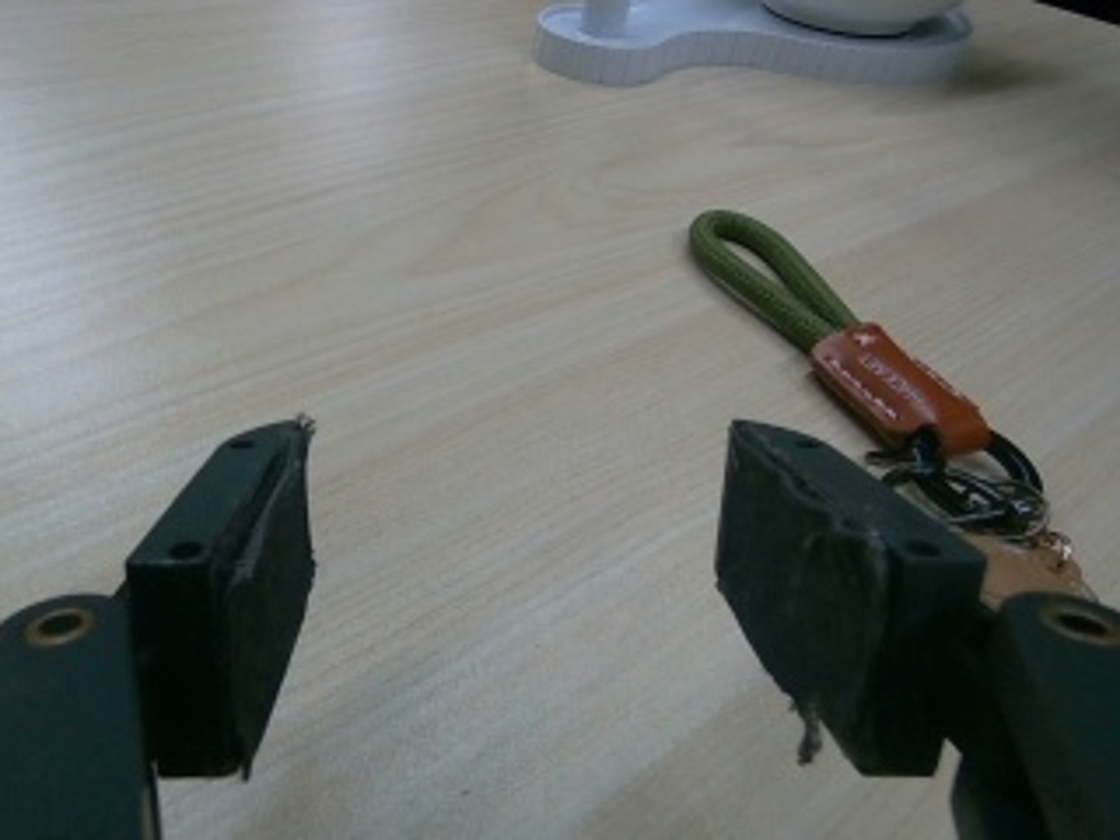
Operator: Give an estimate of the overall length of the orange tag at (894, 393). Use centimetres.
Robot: It's about 4.1 centimetres long.
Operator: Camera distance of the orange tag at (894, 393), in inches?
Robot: I'd estimate 6.9 inches.
